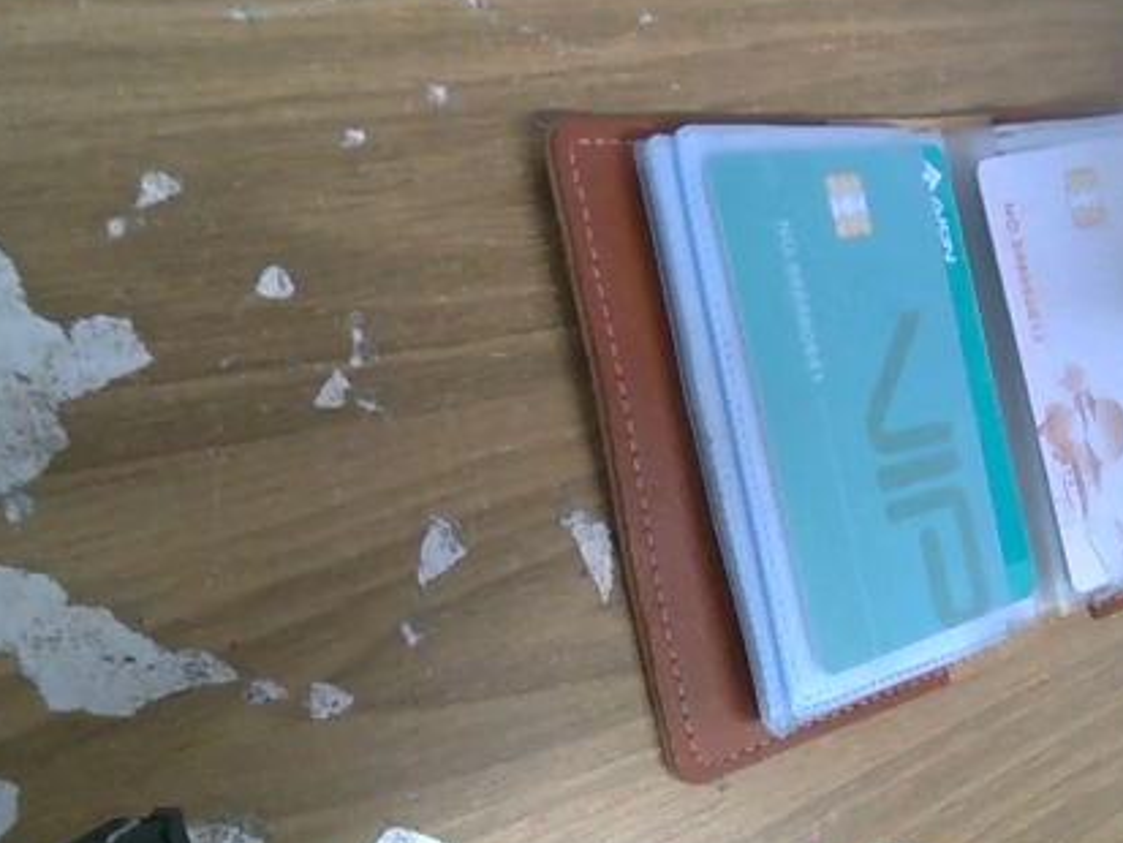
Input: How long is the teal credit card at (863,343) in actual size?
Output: 85 mm
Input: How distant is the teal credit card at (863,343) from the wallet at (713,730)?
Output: 69 mm
